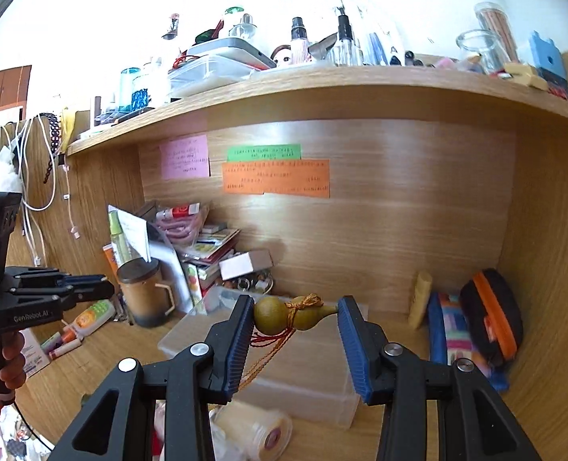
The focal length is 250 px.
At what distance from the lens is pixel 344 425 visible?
0.224 metres

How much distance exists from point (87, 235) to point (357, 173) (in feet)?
1.833

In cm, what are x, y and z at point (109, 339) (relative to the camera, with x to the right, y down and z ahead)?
(-34.6, 20.8, 36.1)

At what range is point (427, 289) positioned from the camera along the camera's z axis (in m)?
0.335

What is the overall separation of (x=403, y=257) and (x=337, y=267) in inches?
4.76

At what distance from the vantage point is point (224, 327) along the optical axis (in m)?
0.089

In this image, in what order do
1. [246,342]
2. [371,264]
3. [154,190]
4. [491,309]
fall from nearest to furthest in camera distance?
[246,342] → [491,309] → [371,264] → [154,190]

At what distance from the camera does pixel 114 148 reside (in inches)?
18.02

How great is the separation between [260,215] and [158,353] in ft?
1.034

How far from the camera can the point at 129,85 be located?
34.7cm

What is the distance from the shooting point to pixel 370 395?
0.193 feet

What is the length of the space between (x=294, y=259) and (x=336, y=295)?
0.107 m

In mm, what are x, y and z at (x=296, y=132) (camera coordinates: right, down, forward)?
(20, -161, 385)

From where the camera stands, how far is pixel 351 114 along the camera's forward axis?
0.996 ft

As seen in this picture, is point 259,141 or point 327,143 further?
point 259,141

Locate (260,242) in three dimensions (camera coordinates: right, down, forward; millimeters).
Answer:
(-45, 23, 484)

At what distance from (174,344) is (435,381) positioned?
33.8 centimetres

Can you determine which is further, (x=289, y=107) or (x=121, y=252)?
(x=121, y=252)

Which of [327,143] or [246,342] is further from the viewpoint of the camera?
[327,143]

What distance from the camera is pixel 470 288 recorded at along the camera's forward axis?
0.287 meters

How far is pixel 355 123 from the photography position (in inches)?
13.64

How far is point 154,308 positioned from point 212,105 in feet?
1.202

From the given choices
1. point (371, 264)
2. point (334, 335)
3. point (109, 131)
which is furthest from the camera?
point (371, 264)
